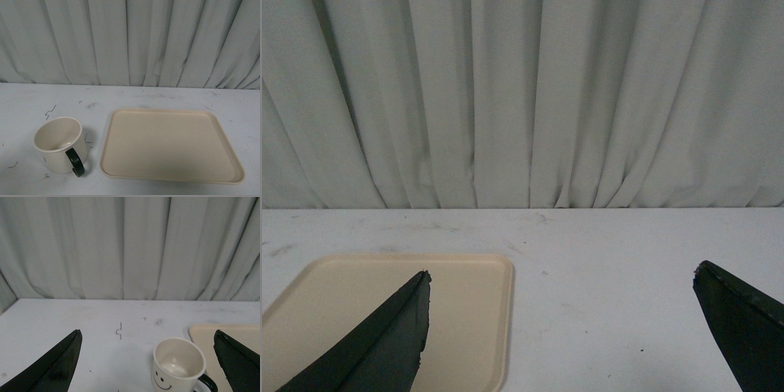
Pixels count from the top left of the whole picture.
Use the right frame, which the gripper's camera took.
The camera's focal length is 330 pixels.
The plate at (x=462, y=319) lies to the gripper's left.
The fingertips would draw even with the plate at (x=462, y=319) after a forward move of 7.9in.
